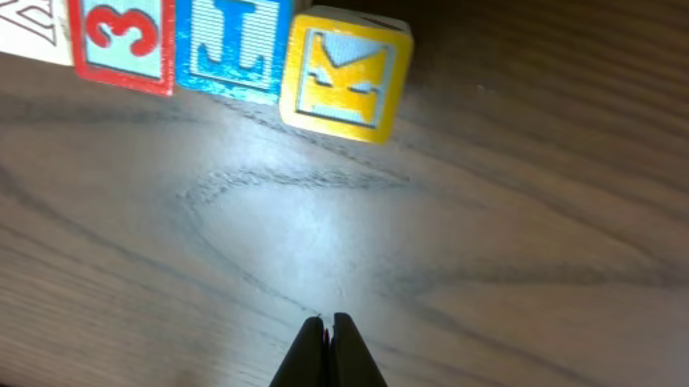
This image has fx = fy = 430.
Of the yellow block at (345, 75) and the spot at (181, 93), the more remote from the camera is the spot at (181, 93).
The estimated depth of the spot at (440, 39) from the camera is 131 millimeters.
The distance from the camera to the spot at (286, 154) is 153 millimeters.
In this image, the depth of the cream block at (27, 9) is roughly 108 millimeters.
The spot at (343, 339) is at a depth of 82 millimeters.
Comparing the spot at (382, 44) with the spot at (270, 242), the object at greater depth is the spot at (270, 242).
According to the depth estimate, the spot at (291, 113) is 114 millimeters from the camera.
